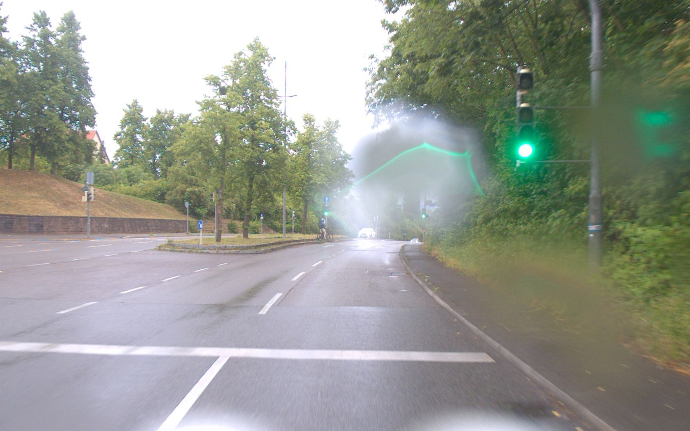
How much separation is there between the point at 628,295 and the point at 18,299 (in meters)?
10.3

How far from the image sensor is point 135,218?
5420 centimetres

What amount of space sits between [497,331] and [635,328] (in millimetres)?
1732

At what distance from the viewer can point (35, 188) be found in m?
48.5

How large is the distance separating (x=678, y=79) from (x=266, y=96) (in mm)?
32535

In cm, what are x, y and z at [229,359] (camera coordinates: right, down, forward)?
(-128, 152, 718)

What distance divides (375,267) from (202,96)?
15479 millimetres

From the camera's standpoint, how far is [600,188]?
34.6 feet

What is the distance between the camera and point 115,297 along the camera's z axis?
41.4 feet

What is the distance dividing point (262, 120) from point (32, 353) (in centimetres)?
3196

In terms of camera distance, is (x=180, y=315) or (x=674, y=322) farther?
(x=180, y=315)

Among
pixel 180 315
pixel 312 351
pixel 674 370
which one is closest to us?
pixel 674 370

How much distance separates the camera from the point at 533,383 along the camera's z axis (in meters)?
6.36

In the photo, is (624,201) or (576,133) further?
(576,133)

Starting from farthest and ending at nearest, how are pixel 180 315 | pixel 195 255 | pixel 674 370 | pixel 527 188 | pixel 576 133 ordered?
pixel 195 255 > pixel 527 188 > pixel 576 133 > pixel 180 315 > pixel 674 370

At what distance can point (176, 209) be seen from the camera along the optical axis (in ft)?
229

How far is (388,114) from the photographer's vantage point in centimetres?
2967

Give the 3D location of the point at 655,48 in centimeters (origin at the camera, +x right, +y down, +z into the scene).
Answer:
(451, -232, 950)

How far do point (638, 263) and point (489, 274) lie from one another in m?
6.29

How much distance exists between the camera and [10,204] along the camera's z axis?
43.2 meters

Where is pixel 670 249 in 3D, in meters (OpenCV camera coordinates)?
(3.99, 0.39, 8.00)

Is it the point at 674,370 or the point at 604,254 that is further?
the point at 604,254

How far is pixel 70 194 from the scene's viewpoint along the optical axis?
51838 mm
